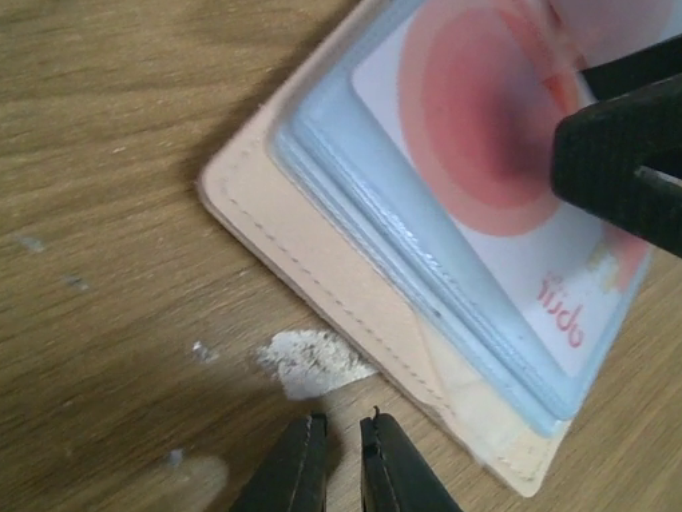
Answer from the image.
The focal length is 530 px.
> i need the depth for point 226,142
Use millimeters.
Around 92 millimeters
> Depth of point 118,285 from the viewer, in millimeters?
Around 83 millimeters
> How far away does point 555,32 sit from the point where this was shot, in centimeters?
Around 12.8 centimeters
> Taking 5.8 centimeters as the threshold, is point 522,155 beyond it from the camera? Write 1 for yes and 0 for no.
1
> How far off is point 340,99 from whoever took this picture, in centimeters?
Around 9.3 centimeters
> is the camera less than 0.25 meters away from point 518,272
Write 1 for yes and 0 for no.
1
